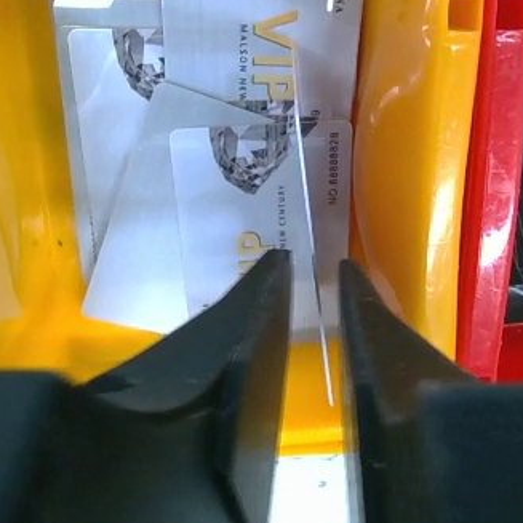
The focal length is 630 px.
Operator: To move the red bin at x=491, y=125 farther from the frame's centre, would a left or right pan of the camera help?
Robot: left
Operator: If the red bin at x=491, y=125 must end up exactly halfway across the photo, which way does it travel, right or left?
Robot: left
